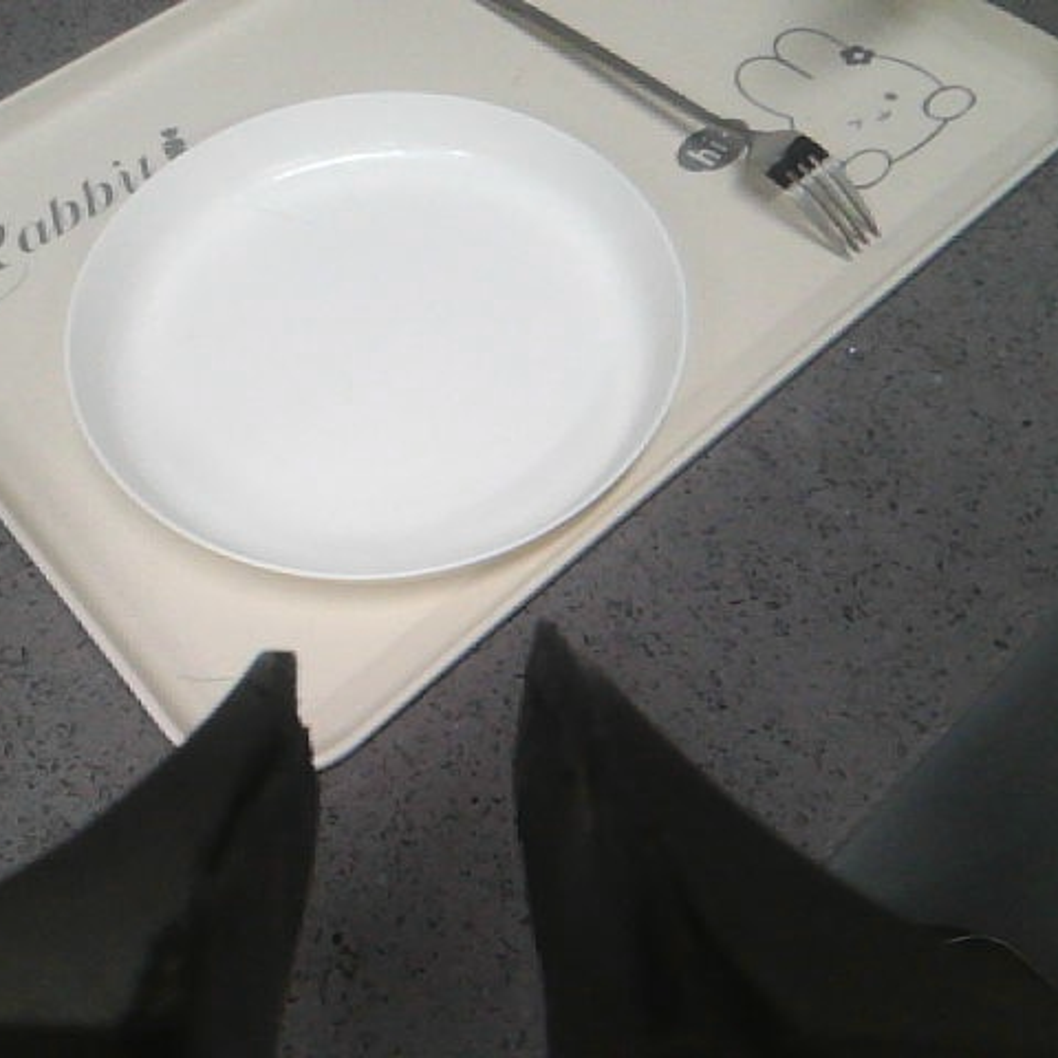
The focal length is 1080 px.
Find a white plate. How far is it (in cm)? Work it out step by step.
Position in the image: (375, 336)
Edge pixels: (69, 336), (684, 336)
Apparent size = 684 - 69 = 615 px
Physical size ≈ 18.2 cm
Distance from the camera = focal length * physical size / apparent size = 1080 * 18.2 / 615 = 32.0 cm
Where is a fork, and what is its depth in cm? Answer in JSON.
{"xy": [787, 159], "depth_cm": 35.0}
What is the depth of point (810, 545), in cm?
29.8
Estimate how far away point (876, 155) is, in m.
0.371
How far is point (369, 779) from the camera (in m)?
0.270
